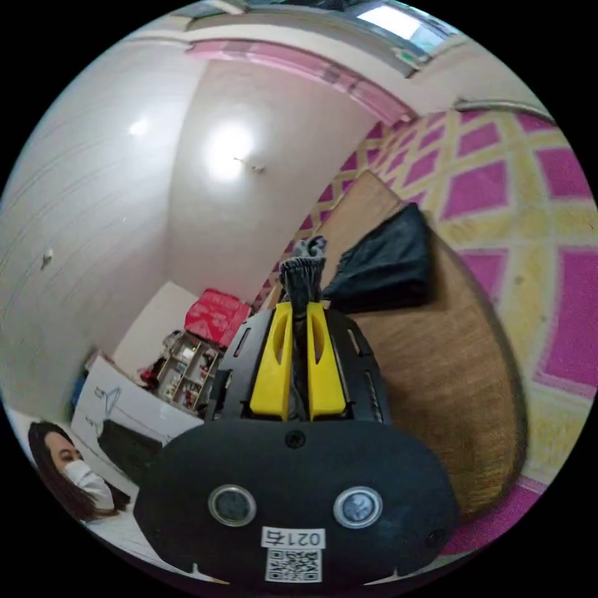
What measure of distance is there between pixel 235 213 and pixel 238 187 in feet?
1.220

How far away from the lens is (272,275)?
2.761 meters

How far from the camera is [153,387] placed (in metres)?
2.182

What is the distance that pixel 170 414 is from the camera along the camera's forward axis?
6.207 feet

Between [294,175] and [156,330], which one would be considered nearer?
[294,175]

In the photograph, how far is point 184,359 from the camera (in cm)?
280.7

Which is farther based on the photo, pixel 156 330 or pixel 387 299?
pixel 156 330

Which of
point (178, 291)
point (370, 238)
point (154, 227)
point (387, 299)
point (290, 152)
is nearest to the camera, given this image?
point (387, 299)

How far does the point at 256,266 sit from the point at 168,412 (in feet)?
8.658

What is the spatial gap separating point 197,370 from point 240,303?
1.526 m

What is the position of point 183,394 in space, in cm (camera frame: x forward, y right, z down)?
(252.8, -210.5, 161.9)

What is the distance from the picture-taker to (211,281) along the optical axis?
315.0cm

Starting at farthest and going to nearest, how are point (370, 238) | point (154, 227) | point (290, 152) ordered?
point (154, 227) → point (290, 152) → point (370, 238)

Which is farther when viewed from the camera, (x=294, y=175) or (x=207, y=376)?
(x=207, y=376)

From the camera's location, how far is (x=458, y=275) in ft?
0.821

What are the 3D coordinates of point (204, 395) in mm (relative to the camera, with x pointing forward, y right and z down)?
(2634, -1706, 1611)

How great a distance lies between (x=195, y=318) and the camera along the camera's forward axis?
2971mm

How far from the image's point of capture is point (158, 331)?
9.241 feet

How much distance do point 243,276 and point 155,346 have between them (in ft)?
7.254

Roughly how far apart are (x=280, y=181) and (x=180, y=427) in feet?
11.504

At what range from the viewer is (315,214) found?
6.329 ft

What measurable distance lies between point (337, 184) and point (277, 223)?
884 millimetres

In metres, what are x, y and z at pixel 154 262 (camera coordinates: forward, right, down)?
(2.556, -2.704, -0.759)
